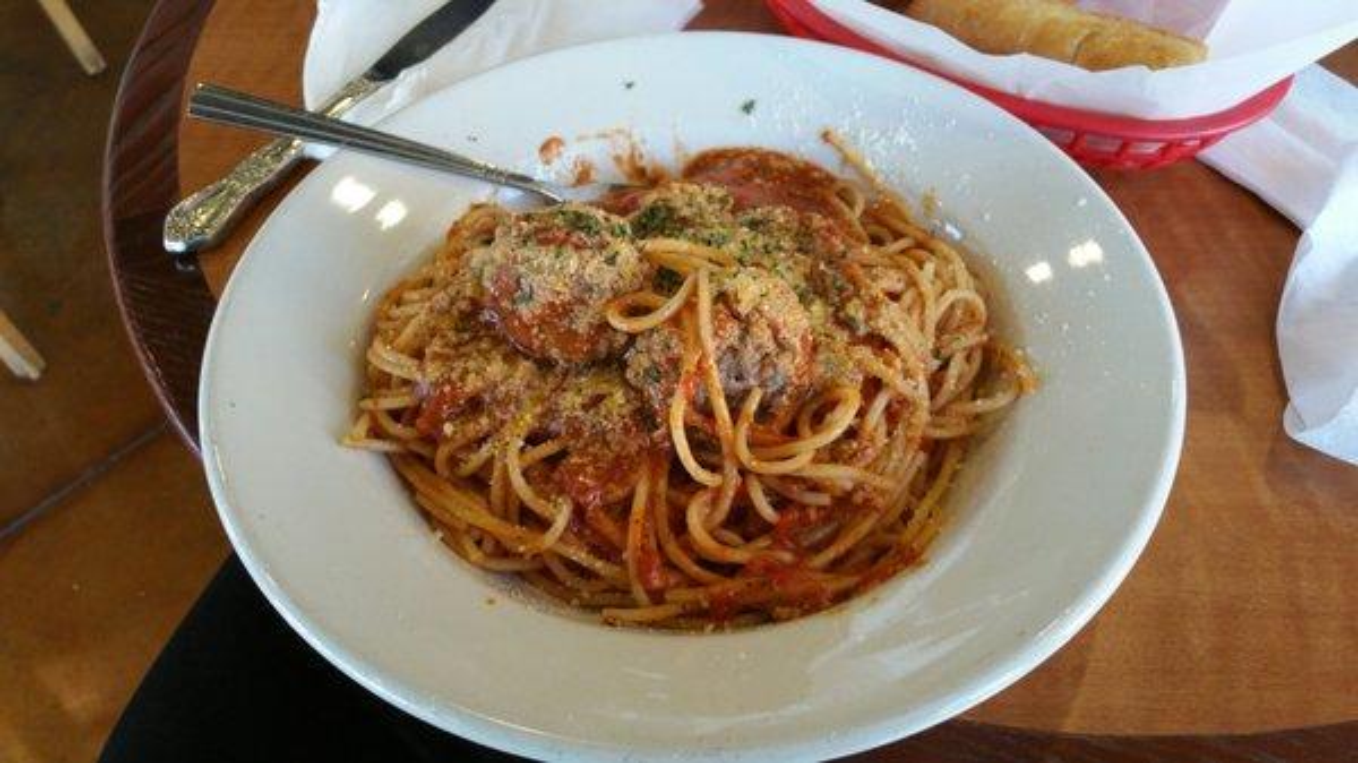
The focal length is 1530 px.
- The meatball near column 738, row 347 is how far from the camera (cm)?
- 42.9 cm
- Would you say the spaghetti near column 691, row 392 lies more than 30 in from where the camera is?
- no
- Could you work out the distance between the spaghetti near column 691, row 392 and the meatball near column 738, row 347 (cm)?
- 1.8 cm
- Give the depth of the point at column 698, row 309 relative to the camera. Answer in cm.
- 43.1 cm
